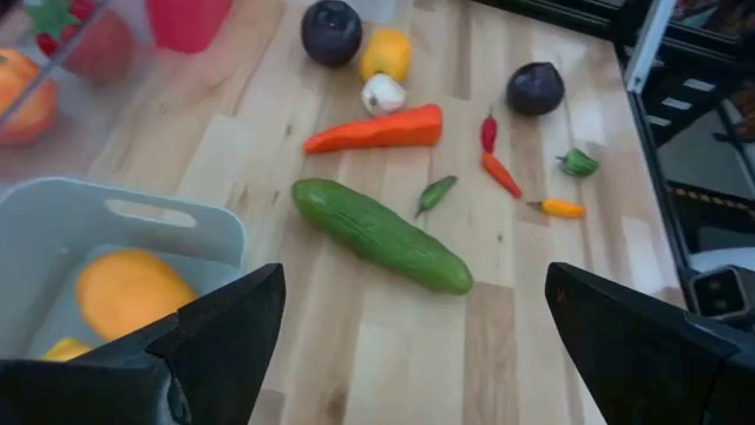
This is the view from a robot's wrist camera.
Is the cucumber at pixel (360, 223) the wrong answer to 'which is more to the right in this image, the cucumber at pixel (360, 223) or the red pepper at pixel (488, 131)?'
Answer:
yes
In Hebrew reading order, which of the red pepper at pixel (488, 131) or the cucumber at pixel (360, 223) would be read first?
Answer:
the red pepper
